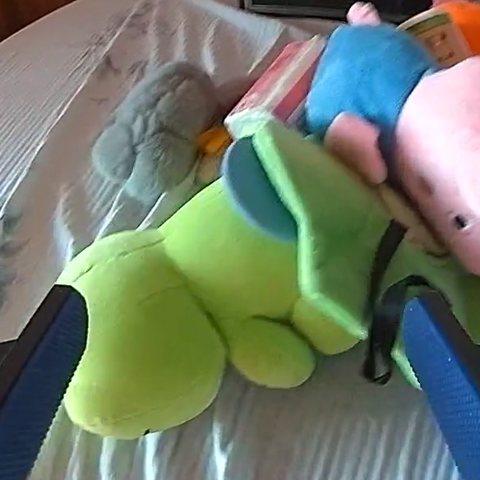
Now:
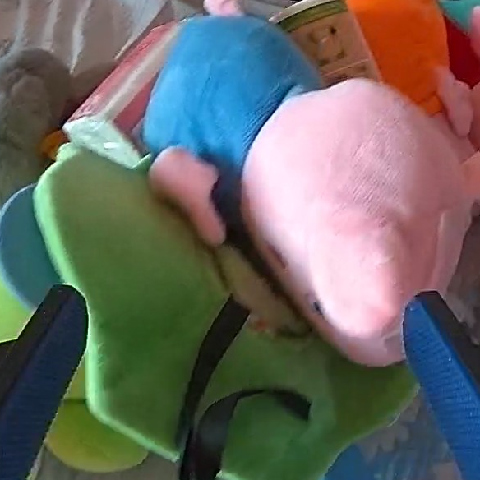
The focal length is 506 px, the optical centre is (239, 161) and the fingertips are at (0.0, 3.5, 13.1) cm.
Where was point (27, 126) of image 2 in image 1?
[190, 121]
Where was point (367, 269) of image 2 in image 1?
out of view
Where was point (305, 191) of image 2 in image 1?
[448, 128]
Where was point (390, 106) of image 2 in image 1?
out of view
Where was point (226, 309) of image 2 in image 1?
[391, 225]
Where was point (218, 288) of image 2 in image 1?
[382, 213]
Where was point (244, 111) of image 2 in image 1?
[394, 87]
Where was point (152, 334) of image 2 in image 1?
[344, 236]
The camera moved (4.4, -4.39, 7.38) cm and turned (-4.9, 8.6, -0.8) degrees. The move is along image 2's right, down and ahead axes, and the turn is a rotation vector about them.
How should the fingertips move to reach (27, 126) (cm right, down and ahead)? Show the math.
Match in image 1: (190, 121)
Lens distortion: too large to triangulate
Depth by eye ≈ 32.2 cm
Right of the camera ≈ -14.4 cm
Down from the camera ≈ -2.4 cm
From the fingertips = (right, down, depth) - fingertips = (-14.4, -2.4, 32.2) - (0.0, 3.5, 13.1) = (-14.4, -5.9, 19.1) cm
Is that point where the fingertips would close? no
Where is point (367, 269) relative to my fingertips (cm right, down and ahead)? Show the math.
Match in image 1: out of view, so can't triangulate
Depth by eye ≈ 14.1 cm
Right of the camera ≈ 3.7 cm
Down from the camera ≈ 3.1 cm
From the fingertips = (right, down, depth) - fingertips = (3.7, 3.1, 14.1) - (0.0, 3.5, 13.1) = (3.7, -0.4, 1.0) cm
Is that point where the fingertips would close? maybe
